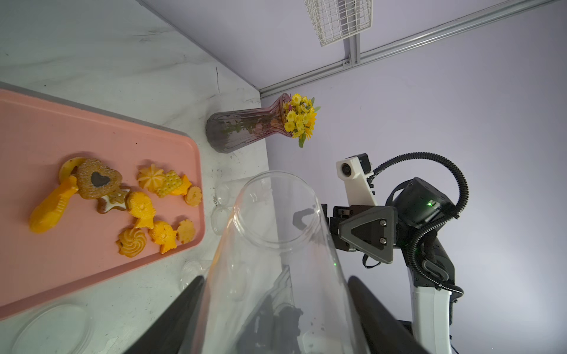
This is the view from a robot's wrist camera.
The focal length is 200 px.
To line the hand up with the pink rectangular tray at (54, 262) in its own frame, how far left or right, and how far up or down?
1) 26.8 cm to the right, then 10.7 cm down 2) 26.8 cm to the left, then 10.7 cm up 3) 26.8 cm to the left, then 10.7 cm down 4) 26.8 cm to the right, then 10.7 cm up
3
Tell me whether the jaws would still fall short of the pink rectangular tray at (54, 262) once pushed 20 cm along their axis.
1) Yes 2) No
2
